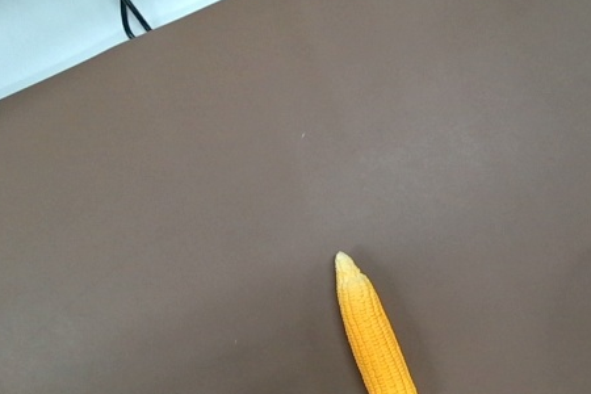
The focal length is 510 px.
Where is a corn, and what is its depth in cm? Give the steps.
Location: (377, 346)
Endpoints: (354, 356), (396, 339)
Size in pixels = sqrt((396 - 354)^2 + (356 - 339)^2) = 45 px
True size ≈ 4.7 cm
Distance from the camera = focal length * true size / size in pixels = 510 * 4.7 / 45 = 53.3 cm
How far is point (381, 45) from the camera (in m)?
0.545
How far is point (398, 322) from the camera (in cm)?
55.1
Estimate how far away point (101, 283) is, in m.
0.555
